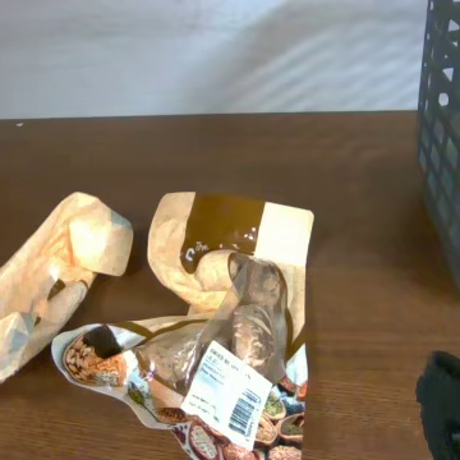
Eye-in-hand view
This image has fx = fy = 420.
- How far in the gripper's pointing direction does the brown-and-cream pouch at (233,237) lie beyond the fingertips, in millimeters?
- Approx. 218 mm.
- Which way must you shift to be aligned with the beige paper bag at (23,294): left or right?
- Left.
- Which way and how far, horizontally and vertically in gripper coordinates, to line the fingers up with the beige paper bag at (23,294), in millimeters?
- Left 139 mm, down 102 mm.
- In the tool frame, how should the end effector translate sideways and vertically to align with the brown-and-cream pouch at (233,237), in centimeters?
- Right 1.5 cm, down 7.4 cm.
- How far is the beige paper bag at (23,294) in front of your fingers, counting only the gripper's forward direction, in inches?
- Approx. 7.1 in.
